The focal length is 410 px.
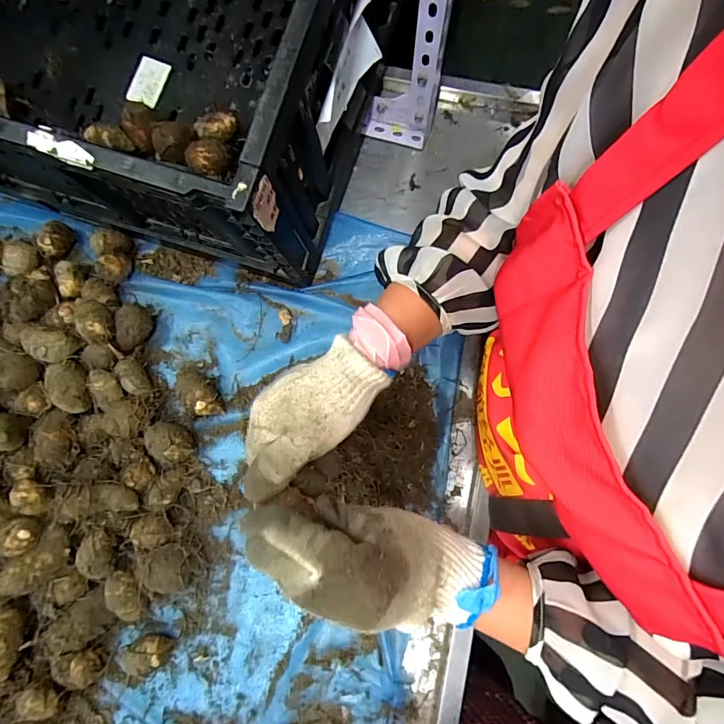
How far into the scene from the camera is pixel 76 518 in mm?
398

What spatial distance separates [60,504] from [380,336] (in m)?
0.351

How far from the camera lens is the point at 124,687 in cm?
41.3

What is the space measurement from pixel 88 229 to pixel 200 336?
206mm

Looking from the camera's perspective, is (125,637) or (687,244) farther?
(125,637)

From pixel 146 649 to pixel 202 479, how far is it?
0.162 meters

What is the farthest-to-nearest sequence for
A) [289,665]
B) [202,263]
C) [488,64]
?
[488,64] > [202,263] > [289,665]

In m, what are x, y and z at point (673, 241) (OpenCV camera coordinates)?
(0.131, -0.051, 0.173)

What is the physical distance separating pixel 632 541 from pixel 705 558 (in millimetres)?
29

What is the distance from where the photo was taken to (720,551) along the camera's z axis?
0.575 ft

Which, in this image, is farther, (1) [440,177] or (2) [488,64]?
(2) [488,64]

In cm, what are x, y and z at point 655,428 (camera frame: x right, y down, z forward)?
(13.8, 3.1, 19.3)

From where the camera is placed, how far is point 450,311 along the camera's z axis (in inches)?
12.82

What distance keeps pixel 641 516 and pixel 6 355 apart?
0.543 meters

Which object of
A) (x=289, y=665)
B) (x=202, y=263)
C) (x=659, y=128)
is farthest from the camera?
(x=202, y=263)

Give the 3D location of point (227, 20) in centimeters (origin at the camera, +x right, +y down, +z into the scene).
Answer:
(-16.7, -42.3, 51.0)

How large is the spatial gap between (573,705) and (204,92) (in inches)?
27.19

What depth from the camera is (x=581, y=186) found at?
203 mm

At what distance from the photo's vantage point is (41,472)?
1.364 feet

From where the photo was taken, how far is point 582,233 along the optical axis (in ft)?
0.692

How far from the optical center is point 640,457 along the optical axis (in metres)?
0.201

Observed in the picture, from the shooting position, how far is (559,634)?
0.266 m

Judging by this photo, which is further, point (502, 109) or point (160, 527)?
point (502, 109)
